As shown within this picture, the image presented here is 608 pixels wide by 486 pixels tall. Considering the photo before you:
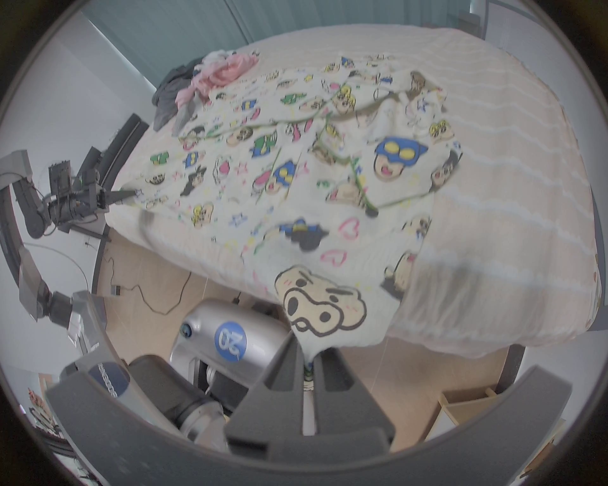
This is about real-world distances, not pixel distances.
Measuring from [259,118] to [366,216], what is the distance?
263 millimetres

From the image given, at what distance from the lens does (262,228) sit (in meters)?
0.193

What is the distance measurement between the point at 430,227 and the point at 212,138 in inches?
15.83

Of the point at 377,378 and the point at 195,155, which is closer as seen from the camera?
the point at 195,155

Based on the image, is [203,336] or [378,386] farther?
[378,386]

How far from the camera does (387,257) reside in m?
0.136

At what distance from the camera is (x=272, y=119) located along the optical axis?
239 mm

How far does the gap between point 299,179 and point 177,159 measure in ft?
1.122

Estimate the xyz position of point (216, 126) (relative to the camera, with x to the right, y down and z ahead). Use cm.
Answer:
(-20.0, -26.5, 29.5)

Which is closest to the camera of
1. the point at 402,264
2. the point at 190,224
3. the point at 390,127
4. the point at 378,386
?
the point at 402,264

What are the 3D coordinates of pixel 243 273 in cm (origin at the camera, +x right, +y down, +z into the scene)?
(-7.7, 3.9, 20.0)

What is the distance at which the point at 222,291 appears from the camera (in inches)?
27.13

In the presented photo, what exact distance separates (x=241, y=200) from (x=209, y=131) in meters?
0.247

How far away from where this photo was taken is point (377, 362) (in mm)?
451

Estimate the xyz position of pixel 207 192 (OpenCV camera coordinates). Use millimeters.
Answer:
(-156, -82, 236)

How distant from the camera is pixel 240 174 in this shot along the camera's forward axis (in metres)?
0.224

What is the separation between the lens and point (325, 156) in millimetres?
185

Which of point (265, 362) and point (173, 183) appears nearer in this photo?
point (173, 183)

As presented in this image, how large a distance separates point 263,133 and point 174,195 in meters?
0.215

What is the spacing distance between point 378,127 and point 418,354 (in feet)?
2.146

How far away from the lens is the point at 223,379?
356 millimetres

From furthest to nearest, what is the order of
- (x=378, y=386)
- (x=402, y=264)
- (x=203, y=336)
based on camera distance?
(x=378, y=386) → (x=203, y=336) → (x=402, y=264)

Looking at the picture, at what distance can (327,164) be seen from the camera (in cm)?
18.3
